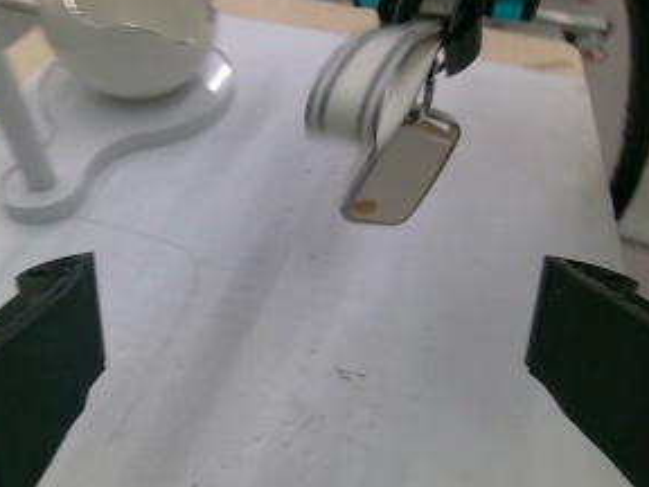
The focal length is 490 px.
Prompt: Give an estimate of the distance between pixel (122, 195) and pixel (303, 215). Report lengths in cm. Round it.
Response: approx. 13 cm

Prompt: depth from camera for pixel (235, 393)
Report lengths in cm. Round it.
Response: approx. 26 cm

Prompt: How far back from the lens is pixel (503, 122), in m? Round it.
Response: approx. 0.45 m

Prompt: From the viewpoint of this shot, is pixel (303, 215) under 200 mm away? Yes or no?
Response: no

